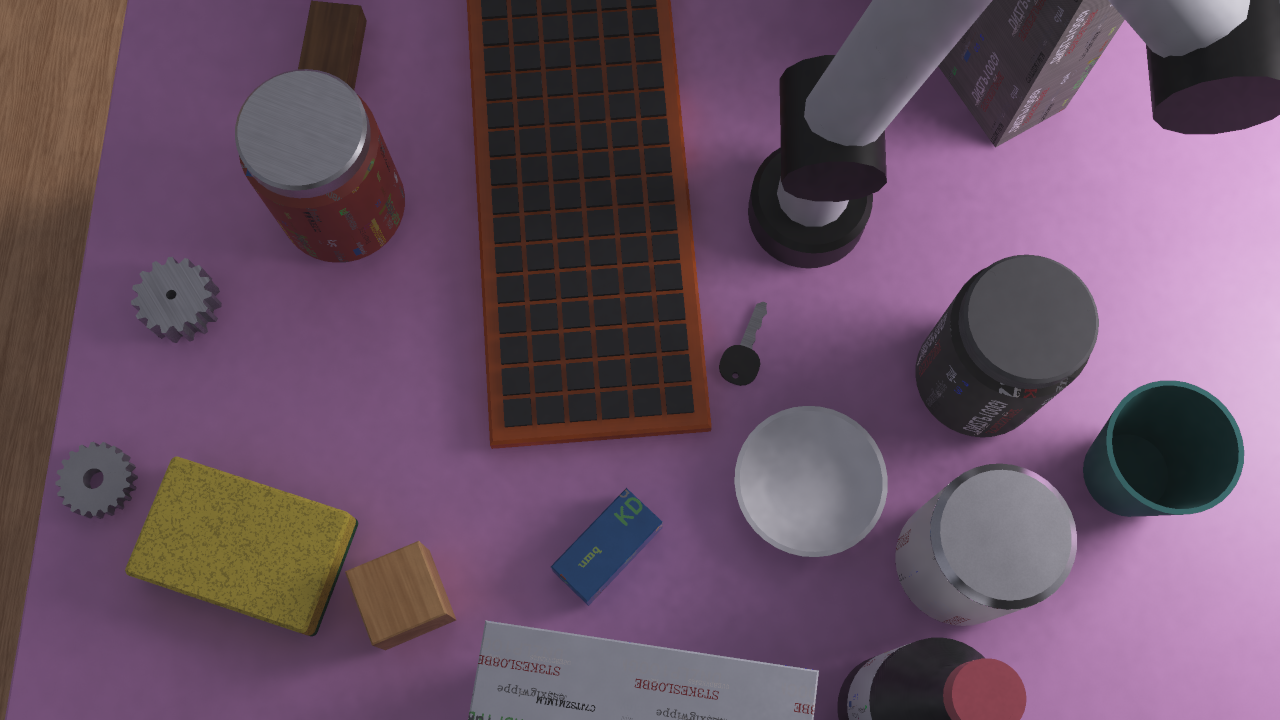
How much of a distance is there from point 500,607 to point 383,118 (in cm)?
31.7

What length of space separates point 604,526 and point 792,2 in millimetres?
366

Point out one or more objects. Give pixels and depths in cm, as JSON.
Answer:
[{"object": "key", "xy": [744, 353], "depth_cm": 83.5}]

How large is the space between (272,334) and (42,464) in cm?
103.0

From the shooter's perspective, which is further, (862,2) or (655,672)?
(862,2)

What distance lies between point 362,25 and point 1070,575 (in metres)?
0.550

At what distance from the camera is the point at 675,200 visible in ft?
2.787

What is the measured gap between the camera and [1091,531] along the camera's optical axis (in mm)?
809

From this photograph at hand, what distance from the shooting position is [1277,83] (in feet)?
1.820

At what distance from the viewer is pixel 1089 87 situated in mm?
885

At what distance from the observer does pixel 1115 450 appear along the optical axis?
2.684ft

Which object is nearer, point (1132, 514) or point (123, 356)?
point (1132, 514)

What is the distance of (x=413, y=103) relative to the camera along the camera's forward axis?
882 mm

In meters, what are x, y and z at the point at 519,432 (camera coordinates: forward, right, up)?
(0.811, -0.070, -0.042)

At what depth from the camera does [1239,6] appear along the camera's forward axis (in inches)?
21.73

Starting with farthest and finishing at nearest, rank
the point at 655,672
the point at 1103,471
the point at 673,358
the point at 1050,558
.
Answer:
the point at 673,358
the point at 1103,471
the point at 1050,558
the point at 655,672

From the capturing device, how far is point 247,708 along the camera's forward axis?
784mm

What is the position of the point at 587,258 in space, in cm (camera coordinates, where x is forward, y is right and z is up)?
(84.0, -3.2, 6.1)
